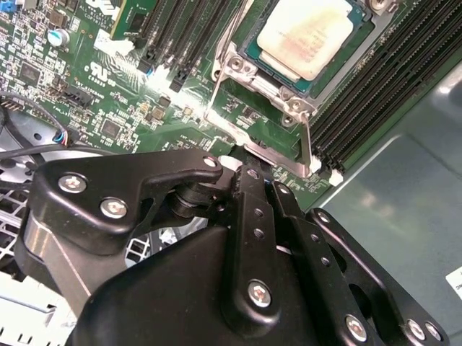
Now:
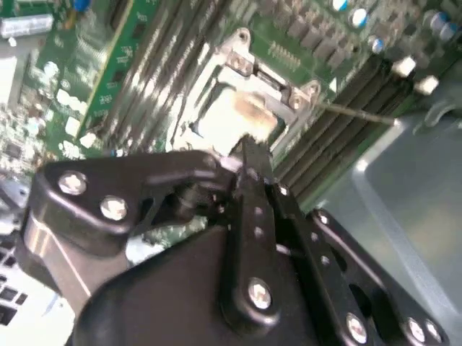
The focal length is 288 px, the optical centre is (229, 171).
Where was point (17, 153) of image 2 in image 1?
[34, 79]
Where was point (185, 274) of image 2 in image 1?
on the gripper
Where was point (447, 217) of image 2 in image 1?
out of view
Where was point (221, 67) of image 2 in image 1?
out of view
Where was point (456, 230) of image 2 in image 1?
out of view
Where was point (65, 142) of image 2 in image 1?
[92, 64]
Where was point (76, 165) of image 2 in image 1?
on the gripper
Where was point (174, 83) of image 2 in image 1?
out of view
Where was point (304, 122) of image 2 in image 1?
[381, 34]
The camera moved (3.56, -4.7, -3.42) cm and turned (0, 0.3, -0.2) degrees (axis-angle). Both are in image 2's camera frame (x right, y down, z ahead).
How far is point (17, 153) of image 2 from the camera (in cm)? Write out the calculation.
Same point in image 1: (34, 79)
Lens distortion: small
With the camera's turn undone = (34, 79) rotated by (0, -0.3, 0.2) degrees = (32, 78)
Disparity in y = 78 - 153 = -75 px
Pixels from centre = 78 - 171 = -93 px
Depth = (focal length × move down - pixels from centre × move ahead) / disparity = (288 × (-4.7) - (-93) × (-3.42)) / (-75) = (-1353.6 - 318.06) / (-75) = -1671.66 / (-75) = 22.3 cm
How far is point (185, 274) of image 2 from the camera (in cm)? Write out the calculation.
Same point in image 1: it moves with the camera, so can't triangulate
Depth ≈ 6.5 cm
